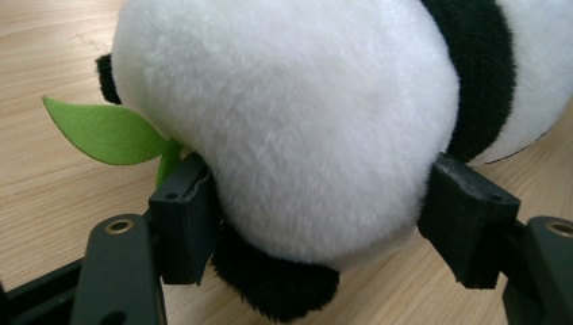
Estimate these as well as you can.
Q1. Figure out whether the point at <149, 33> or the point at <26, 73> is nearer the camera.
A1. point at <149, 33>

Q2. Tell me the distance from the viewpoint to the point at <299, 129>. Measure in millimeters.
A2. 86

Q3. The point at <196, 302> is how far from the camera (millimeters)?
A3. 124

Q4. How far does the point at <437, 182> lie from the point of view of this shot (millimeters)?
A4. 84

Q5. What is the depth value of the point at <423, 87> (millimeters)?
A5. 93

Q6. Find the depth of the point at <445, 27>. Measure in millimeters.
A6. 101

